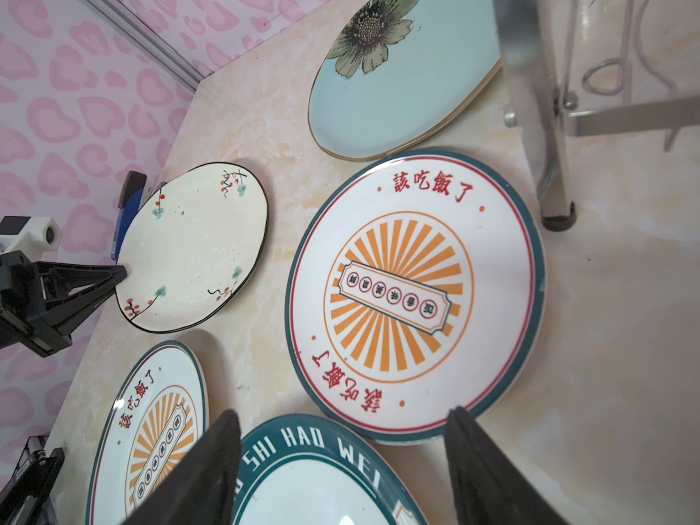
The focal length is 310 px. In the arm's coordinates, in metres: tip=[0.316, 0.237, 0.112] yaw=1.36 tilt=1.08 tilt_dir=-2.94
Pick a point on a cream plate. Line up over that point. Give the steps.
Cream plate: at (156, 423)
Spot straight below the gripper: (449, 424)
Error right in the image ≈ -0.307 m
Error up in the image ≈ 0.002 m
Image right, in the arm's axes = (cos(yaw), sin(yaw)) = (cos(1.36), sin(1.36)) = (0.209, 0.978)
Image up, in the arm's axes = (-sin(yaw), cos(yaw)) = (-0.978, 0.209)
Move = error right · image right + error up · image up = -0.307 · (0.209, 0.978) + 0.002 · (-0.978, 0.209) = (-0.066, -0.300) m
Goal = tip + move = (0.316, 0.237) + (-0.066, -0.300) = (0.250, -0.063) m
Distance to move = √((-0.066)² + (-0.300)²) = 0.307 m
Lined up before the move (within 0.02 m)? 0.307 ≥ 0.02, so no
